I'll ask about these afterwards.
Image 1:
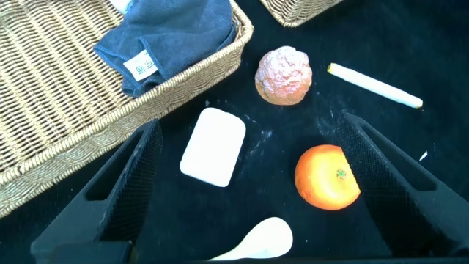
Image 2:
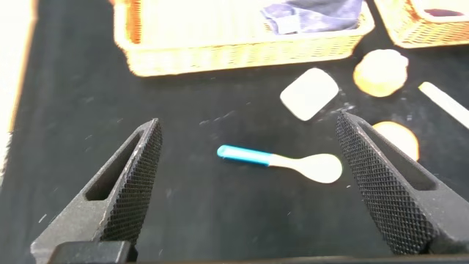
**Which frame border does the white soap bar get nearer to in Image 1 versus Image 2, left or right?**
Left

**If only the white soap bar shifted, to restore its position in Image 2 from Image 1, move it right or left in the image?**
Right

